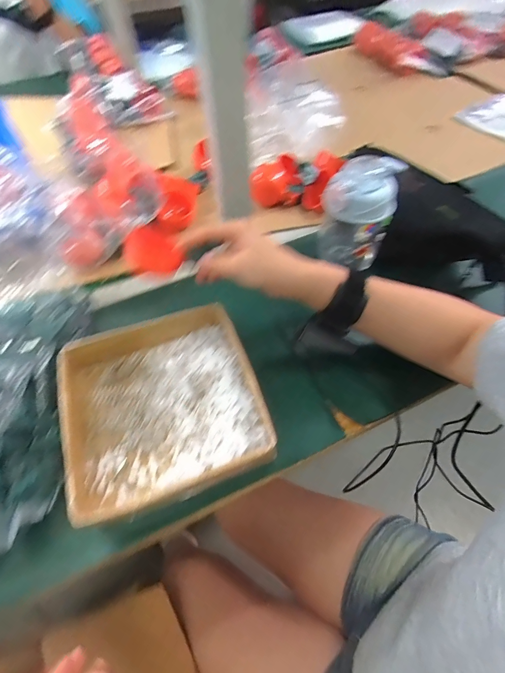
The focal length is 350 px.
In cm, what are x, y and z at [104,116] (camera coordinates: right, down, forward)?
(-32.4, -48.1, 76.3)

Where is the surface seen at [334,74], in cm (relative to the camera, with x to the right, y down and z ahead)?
(22.6, -72.7, 96.7)

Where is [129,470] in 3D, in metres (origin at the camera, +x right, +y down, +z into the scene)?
(-0.122, 0.134, 0.348)

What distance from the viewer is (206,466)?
1.123 feet

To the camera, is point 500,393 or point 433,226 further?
point 433,226

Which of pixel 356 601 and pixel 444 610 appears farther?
pixel 356 601

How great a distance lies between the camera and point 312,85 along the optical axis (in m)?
0.624

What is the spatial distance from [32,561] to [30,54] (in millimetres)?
1257

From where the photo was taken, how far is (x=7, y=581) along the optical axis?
31.3 cm

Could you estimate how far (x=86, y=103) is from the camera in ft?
2.457

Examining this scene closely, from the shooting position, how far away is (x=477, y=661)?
0.739ft

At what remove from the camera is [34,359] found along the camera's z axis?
39.4 cm

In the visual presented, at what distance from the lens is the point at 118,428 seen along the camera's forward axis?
364 millimetres

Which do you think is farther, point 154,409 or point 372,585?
point 372,585

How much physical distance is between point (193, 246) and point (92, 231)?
0.202m

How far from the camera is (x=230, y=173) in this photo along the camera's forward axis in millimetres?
476

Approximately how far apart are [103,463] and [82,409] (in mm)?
63

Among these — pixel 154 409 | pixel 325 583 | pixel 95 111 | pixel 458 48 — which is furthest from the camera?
pixel 458 48

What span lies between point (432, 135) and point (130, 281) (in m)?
0.814

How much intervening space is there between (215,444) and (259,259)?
0.196 meters

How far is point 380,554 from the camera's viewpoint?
45.1 cm

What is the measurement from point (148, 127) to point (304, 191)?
409mm

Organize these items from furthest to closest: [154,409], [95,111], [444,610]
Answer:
[95,111] > [154,409] > [444,610]
